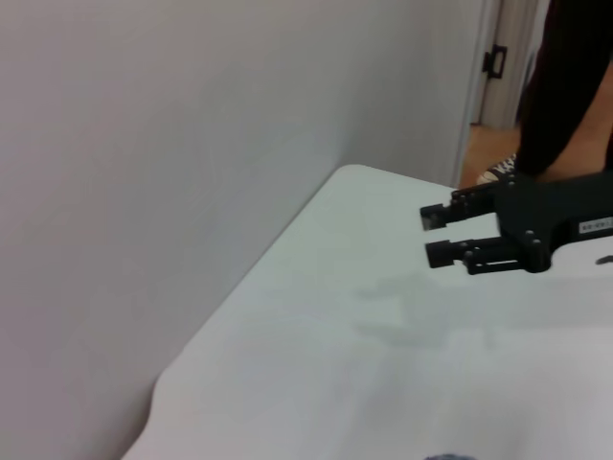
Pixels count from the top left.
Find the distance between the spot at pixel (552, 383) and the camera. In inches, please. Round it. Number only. 19
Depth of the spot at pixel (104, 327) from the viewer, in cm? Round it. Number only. 42
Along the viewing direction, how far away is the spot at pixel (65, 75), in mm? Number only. 333
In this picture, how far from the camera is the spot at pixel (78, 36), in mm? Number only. 334
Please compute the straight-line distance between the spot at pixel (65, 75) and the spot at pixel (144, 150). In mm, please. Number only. 84
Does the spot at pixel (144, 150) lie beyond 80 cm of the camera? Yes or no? No.
